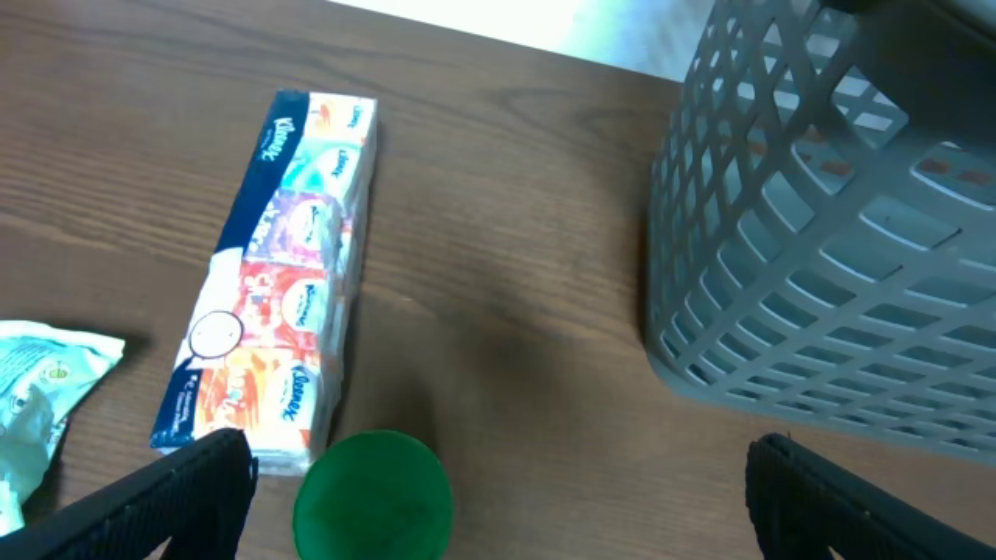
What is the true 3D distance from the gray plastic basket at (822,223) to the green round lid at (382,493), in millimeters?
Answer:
202
